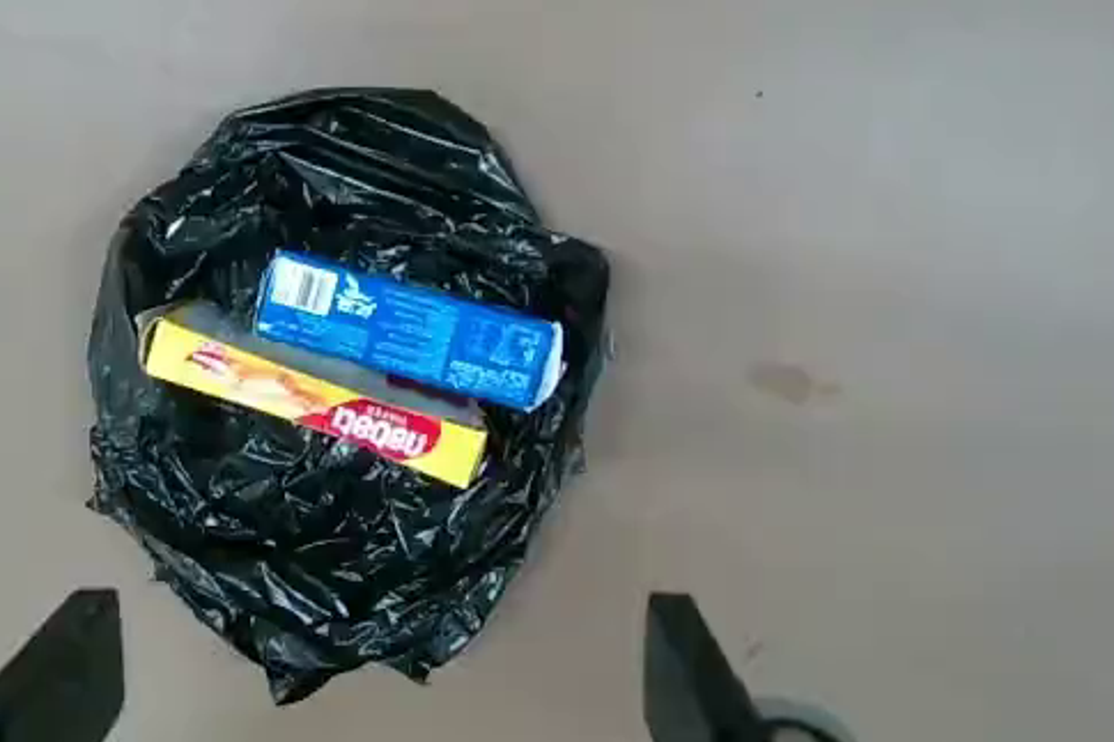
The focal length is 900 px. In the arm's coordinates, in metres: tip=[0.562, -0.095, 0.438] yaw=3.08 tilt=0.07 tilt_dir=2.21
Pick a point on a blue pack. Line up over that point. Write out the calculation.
Blue pack: pixel (490, 352)
Spot straight below the gripper: (402, 287)
Gap right in the image ≈ 0.052 m
Gap up in the image ≈ -0.041 m
Image right, in the arm's axes = (cos(yaw), sin(yaw)) = (cos(3.08), sin(3.08)) = (-0.998, 0.062)
Image up, in the arm's axes = (-sin(yaw), cos(yaw)) = (-0.062, -0.998)
Move = gap right × image right + gap up × image up = 0.052 × (-0.998, 0.062) + (-0.041) × (-0.062, -0.998) = (-0.049, 0.044) m
Goal = tip + move = (0.562, -0.095) + (-0.049, 0.044) = (0.513, -0.051) m
Length of the move = √((-0.049)² + 0.044²) = 0.066 m
Lined up before moving (within 0.02 m)? 0.066 ≥ 0.02, so no
